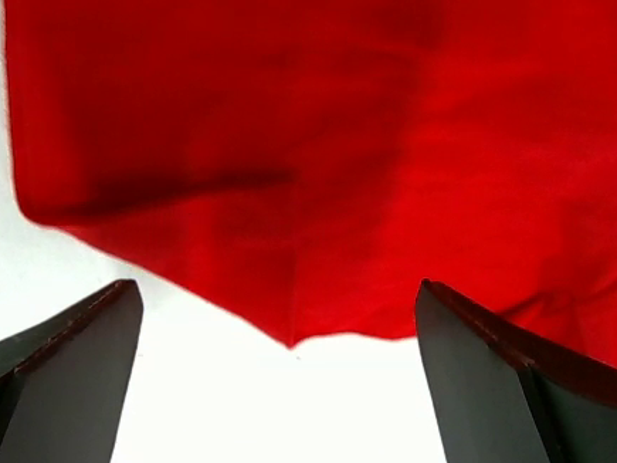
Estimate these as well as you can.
Tell me the distance from the viewpoint to the spot at x=372, y=237. Measure in millimetres.
about 181 millimeters
Estimate the camera's range to the spot at x=216, y=152. Measure in millimetres.
about 145 millimeters
distance the spot at x=372, y=237 and the spot at x=63, y=274
Measure in millimetres.
about 100 millimeters
Is it the case that the spot at x=159, y=112 lies farther from the camera than the spot at x=108, y=260? Yes or no?
no
What's the depth to the spot at x=58, y=6 (millimetres)?
about 109 millimeters
what is distance of the spot at x=63, y=274 to the camera
Measure in millimetres.
about 176 millimeters
Give me the range from the camera to the spot at x=517, y=313. Measure in millimetres.
about 222 millimeters
